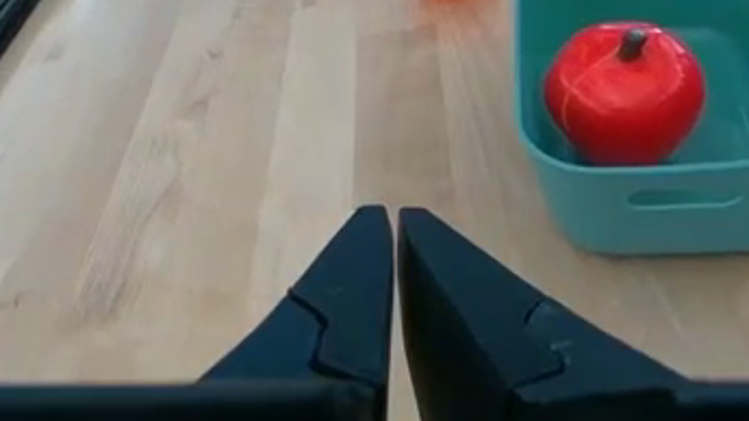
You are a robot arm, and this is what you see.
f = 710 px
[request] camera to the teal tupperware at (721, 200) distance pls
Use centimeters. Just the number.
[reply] 23.0
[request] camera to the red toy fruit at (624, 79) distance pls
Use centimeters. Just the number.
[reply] 25.6
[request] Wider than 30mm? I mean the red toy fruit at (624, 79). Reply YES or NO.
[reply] YES
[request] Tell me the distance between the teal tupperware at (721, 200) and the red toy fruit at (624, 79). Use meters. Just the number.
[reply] 0.054
